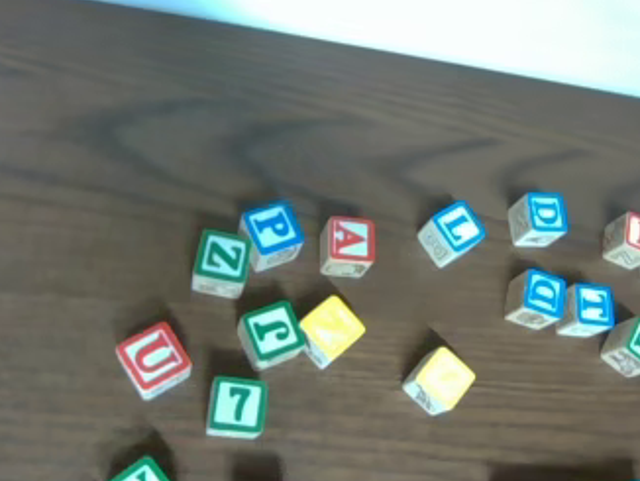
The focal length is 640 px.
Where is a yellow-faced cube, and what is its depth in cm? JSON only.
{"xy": [330, 326], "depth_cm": 38.7}
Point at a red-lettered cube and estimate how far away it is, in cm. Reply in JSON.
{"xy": [152, 356], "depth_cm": 34.9}
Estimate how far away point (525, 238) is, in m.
0.472
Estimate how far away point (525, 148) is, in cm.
51.4
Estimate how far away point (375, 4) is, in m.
0.451
